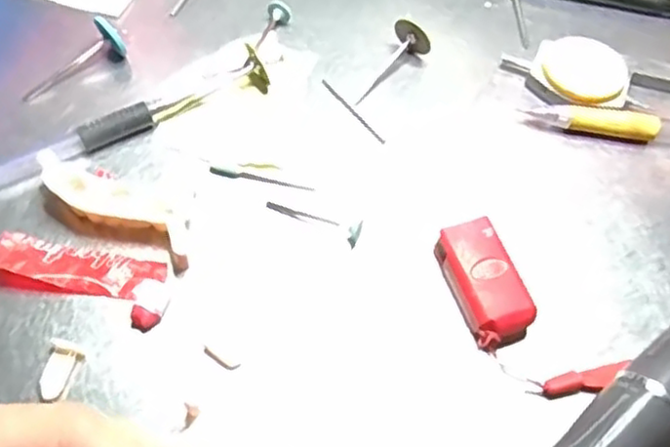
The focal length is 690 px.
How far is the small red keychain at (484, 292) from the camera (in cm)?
25.8
